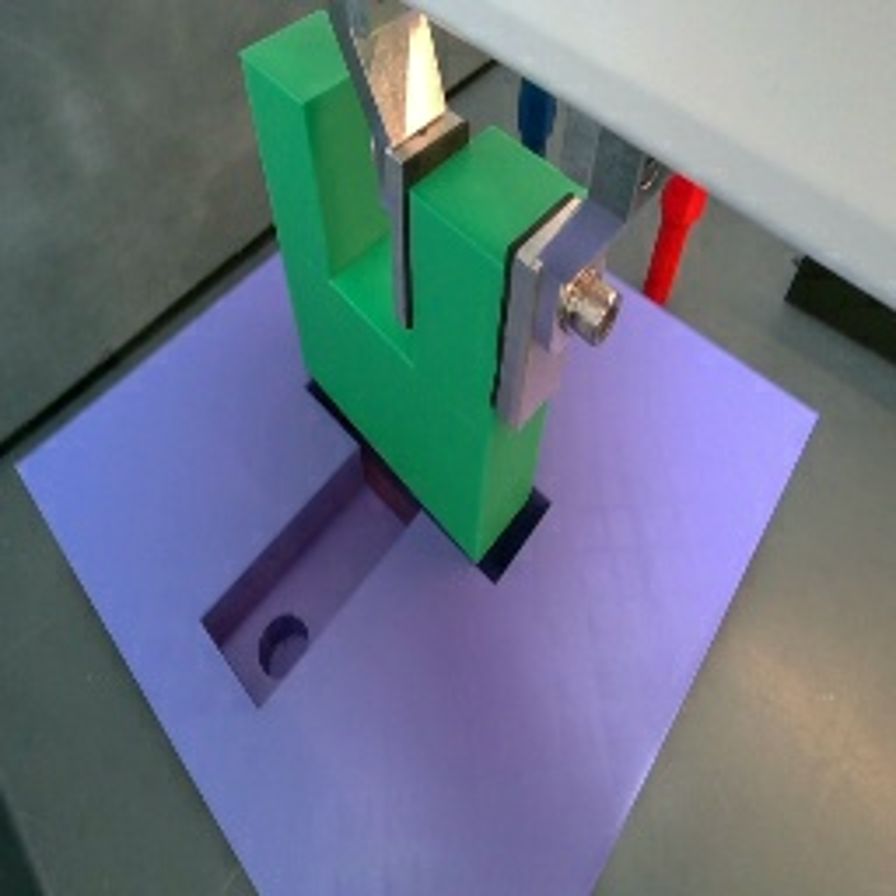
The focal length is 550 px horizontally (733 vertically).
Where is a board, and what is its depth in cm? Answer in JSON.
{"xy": [614, 631], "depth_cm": 18.1}
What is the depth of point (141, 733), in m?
0.221
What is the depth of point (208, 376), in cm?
23.7
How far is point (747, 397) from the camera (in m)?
0.225
